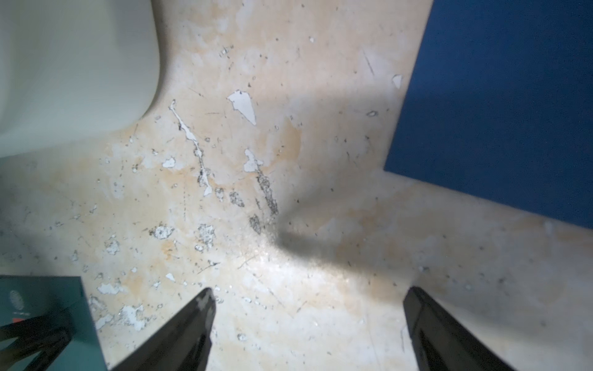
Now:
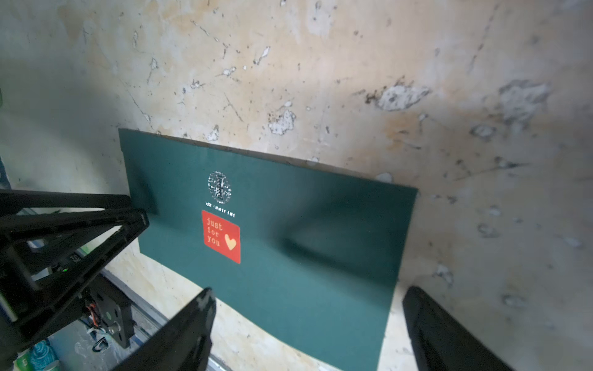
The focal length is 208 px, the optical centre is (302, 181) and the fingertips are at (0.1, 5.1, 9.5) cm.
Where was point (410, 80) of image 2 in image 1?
[164, 223]
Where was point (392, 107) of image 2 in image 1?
[161, 237]
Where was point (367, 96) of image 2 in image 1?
[149, 231]
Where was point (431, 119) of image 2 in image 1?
[178, 243]
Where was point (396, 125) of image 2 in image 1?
[165, 246]
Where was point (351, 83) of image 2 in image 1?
[140, 224]
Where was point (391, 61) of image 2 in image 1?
[154, 214]
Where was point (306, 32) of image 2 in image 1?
[113, 197]
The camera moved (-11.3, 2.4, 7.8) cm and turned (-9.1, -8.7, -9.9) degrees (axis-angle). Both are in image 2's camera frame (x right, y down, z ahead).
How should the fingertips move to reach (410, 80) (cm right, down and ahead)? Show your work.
In image 1: (164, 223)
Lens distortion: small
With the camera's turn undone = (164, 223) rotated by (9.1, 8.7, 9.9) degrees = (205, 168)
Shift in x = 205 − 410 = -205 px
Pixels from centre = 205 − 302 = -97 px
Depth = (focal length × move right − pixels from centre × move ahead) ÷ shift = (208 × (-11.3) − (-97) × 7.8) ÷ (-205) = (-2350.4 − (-756.6)) ÷ (-205) = -1593.8 ÷ (-205) = 7.8 cm
Right of the camera ≈ 4.0 cm
Down from the camera ≈ -3.5 cm
Offset = (right, down, depth) − fingertips = (4.0, -3.5, 7.8) − (0.1, 5.1, 9.5) = (3.9, -8.6, -1.7) cm
Would the fingertips close on that exact spot? no
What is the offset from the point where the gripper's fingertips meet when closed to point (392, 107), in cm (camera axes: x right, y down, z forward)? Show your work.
In image 1: (161, 237)
Lens distortion: small
With the camera's turn undone = (161, 237) rotated by (9.1, 8.7, 9.9) degrees = (201, 180)
Shift in x = 201 − 392 = -191 px
Pixels from centre = 201 − 302 = -101 px
Depth = (focal length × move right − pixels from centre × move ahead) ÷ shift = (208 × (-11.3) − (-101) × 7.8) ÷ (-191) = (-2350.4 − (-787.8)) ÷ (-191) = -1562.6 ÷ (-191) = 8.2 cm
Right of the camera ≈ 3.5 cm
Down from the camera ≈ -2.7 cm
Offset = (right, down, depth) − fingertips = (3.5, -2.7, 8.2) − (0.1, 5.1, 9.5) = (3.4, -7.8, -1.3) cm
Would the fingertips close on that exact spot? no
